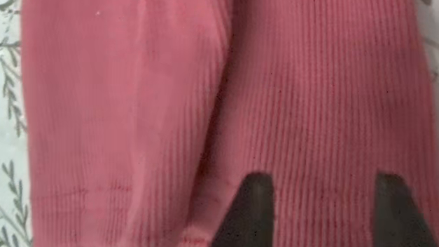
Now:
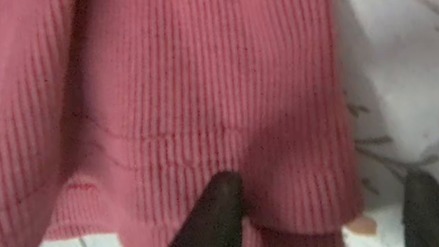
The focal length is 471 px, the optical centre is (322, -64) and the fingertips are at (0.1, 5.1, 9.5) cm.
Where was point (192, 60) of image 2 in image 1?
[305, 127]
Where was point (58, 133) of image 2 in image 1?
[194, 180]
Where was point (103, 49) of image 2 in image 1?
[234, 110]
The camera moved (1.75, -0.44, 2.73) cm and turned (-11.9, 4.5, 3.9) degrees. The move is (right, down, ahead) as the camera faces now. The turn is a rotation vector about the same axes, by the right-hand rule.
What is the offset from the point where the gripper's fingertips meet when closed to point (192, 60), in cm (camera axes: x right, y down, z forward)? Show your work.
Match in image 1: (305, 127)
Lens distortion: small
Without the rotation = (305, 127) rotated by (11.9, -4.5, -3.9) degrees = (279, 23)
Shift in x = 279 - 192 = 87 px
Pixels from centre = 279 - 322 = -43 px
Depth = (focal length * move right - pixels from centre * move ahead) / shift = (471 * 1.75 - (-43) * 2.73) / 87 = (824.25 - (-117.39)) / 87 = 941.64 / 87 = 10.8 cm
Right of the camera = (x - centre x) * depth / focal length = (192 - 322) * 10.8 / 471 = -3.0 cm
Down from the camera = (y - centre y) * depth / focal length = (60 - (-64)) * 10.8 / 471 = 2.8 cm
From the fingertips = (right, down, depth) - fingertips = (-3.0, 2.8, 10.8) - (0.1, 5.1, 9.5) = (-3.1, -2.3, 1.3) cm
Between the fingers? no
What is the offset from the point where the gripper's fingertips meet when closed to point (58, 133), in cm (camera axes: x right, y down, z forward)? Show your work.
Match in image 1: (194, 180)
Lens distortion: small
Without the rotation = (194, 180) rotated by (11.9, -4.5, -3.9) degrees = (178, 79)
Shift in x = 178 - 58 = 120 px
Pixels from centre = 178 - 322 = -144 px
Depth = (focal length * move right - pixels from centre * move ahead) / shift = (471 * 1.75 - (-144) * 2.73) / 120 = (824.25 - (-393.12)) / 120 = 1217.37 / 120 = 10.1 cm
Right of the camera ~ -5.6 cm
Down from the camera ~ 4.0 cm
From the fingertips = (right, down, depth) - fingertips = (-5.6, 4.0, 10.1) - (0.1, 5.1, 9.5) = (-5.7, -1.1, 0.6) cm
Between the fingers? no
